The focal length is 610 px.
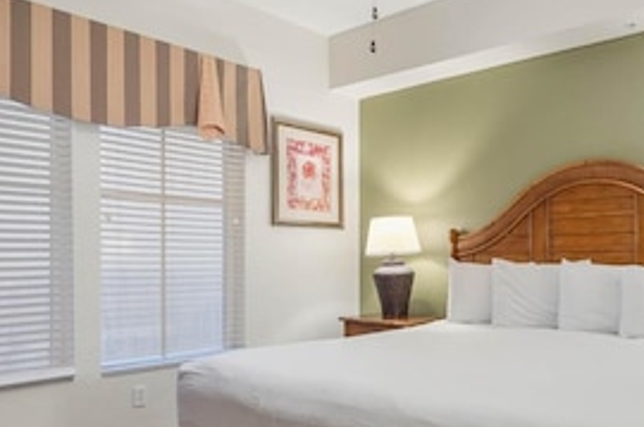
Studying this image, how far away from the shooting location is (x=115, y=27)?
150 inches

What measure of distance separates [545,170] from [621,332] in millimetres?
1323

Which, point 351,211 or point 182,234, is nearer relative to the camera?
point 182,234

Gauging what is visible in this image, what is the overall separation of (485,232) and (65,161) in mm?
2495

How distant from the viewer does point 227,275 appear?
14.2 ft

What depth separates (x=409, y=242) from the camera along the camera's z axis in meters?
4.30

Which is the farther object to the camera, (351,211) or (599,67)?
(351,211)

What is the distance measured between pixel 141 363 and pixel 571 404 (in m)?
2.89

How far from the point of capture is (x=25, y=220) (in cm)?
353

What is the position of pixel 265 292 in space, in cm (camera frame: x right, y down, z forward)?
(-35, 57, 444)

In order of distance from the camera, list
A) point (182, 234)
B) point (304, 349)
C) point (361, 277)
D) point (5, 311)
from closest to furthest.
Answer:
point (304, 349) → point (5, 311) → point (182, 234) → point (361, 277)

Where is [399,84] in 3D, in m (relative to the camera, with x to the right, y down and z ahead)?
(0.63, -0.96, 4.69)

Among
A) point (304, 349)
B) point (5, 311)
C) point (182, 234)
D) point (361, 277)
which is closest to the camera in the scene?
point (304, 349)

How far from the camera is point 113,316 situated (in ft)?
12.4

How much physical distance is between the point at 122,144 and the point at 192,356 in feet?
4.45

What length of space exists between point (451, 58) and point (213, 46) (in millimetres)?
1532

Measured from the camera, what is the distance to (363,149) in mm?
5098

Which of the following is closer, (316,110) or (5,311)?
(5,311)

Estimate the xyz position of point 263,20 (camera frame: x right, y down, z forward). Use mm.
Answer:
(-337, -1311, 4526)

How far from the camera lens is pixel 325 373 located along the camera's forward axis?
2.24 m

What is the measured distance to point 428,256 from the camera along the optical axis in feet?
14.9

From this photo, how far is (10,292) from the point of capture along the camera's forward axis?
136 inches

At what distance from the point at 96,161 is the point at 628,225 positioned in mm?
3019
